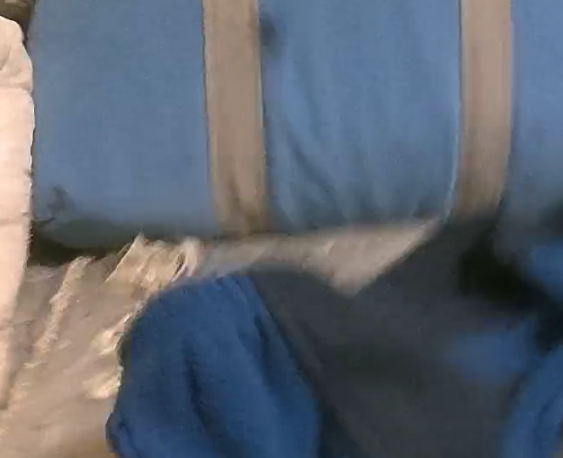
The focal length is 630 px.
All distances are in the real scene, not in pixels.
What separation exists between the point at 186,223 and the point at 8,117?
17.3 cm

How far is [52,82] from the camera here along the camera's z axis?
504mm

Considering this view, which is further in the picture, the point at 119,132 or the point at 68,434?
the point at 119,132

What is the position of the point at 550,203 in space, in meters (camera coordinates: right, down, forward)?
(0.218, -0.027, 0.485)

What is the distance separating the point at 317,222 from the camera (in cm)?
51.0

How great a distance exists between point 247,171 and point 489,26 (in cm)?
22.7

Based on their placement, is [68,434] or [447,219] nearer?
[68,434]

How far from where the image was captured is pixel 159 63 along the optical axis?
1.624 ft

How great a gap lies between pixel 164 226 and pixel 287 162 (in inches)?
4.36

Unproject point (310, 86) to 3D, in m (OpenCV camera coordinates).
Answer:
(0.019, -0.112, 0.488)

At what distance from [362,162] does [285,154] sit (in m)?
0.060

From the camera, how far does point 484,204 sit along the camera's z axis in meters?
0.494

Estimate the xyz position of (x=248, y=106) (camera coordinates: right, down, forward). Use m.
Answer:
(-0.028, -0.097, 0.492)

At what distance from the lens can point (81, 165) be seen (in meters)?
0.498

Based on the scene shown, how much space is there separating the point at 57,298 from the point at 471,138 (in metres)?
0.364

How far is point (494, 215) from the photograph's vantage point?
0.491 metres

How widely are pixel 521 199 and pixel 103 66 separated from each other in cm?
36.1

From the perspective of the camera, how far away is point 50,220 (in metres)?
0.503

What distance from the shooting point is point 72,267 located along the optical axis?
1.745 feet

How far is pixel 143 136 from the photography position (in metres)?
0.497
